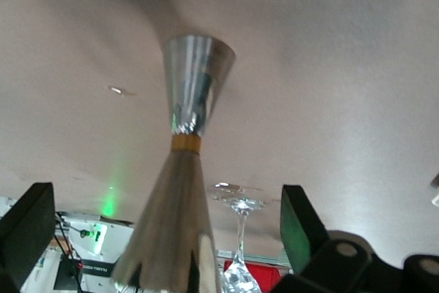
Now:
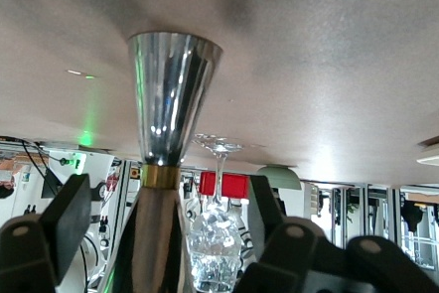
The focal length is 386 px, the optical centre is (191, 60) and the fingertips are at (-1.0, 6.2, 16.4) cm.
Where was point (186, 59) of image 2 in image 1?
[207, 55]
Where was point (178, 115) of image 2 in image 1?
[200, 94]
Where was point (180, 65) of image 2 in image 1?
[203, 60]
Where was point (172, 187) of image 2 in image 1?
[196, 152]
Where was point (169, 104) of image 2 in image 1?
[193, 86]
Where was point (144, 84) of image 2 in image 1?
[174, 75]
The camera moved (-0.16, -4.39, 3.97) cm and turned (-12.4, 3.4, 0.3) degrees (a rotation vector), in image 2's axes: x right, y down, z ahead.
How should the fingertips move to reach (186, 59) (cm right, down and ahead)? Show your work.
In image 1: (207, 55)
Lens distortion: small
With the camera's turn undone = (207, 55) rotated by (12.4, -3.4, -0.3) degrees = (184, -30)
Parallax in y = -30 - 59 = -89 px
Pixels from centre = -30 - 60 = -90 px
Depth = (focal length * move down - pixels from centre * move ahead) / parallax = (386 * (-4.39) - (-90) * 3.97) / (-89) = (-1694.54 - (-357.3)) / (-89) = -1337.24 / (-89) = 15.0 cm
Right of the camera = (x - centre x) * depth / focal length = (186 - 191) * 15.0 / 386 = -0.2 cm
Down from the camera = (y - centre y) * depth / focal length = (59 - 60) * 15.0 / 386 = 0.0 cm
Offset = (right, down, depth) - fingertips = (-0.2, 0.0, 15.0) - (-1.0, 6.2, 16.4) = (0.8, -6.2, -1.4) cm
Would closing now pinch that exact spot? no
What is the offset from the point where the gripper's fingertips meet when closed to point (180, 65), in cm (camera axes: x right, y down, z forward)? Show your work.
In image 1: (203, 60)
Lens distortion: small
With the camera's turn undone = (203, 60) rotated by (12.4, -3.4, -0.3) degrees = (180, -25)
Parallax in y = -25 - 65 = -90 px
Pixels from centre = -25 - 60 = -85 px
Depth = (focal length * move down - pixels from centre * move ahead) / parallax = (386 * (-4.39) - (-85) * 3.97) / (-90) = (-1694.54 - (-337.45)) / (-90) = -1357.09 / (-90) = 15.1 cm
Right of the camera = (x - centre x) * depth / focal length = (180 - 191) * 15.1 / 386 = -0.4 cm
Down from the camera = (y - centre y) * depth / focal length = (65 - 60) * 15.1 / 386 = 0.2 cm
Offset = (right, down, depth) - fingertips = (-0.4, 0.2, 15.1) - (-1.0, 6.2, 16.4) = (0.6, -6.0, -1.3) cm
Would closing now pinch that exact spot? no
